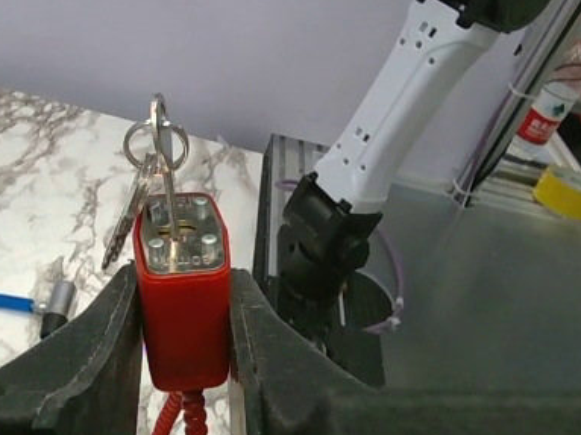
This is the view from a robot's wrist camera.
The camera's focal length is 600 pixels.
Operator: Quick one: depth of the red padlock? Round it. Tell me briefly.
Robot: Looks like 11 cm.
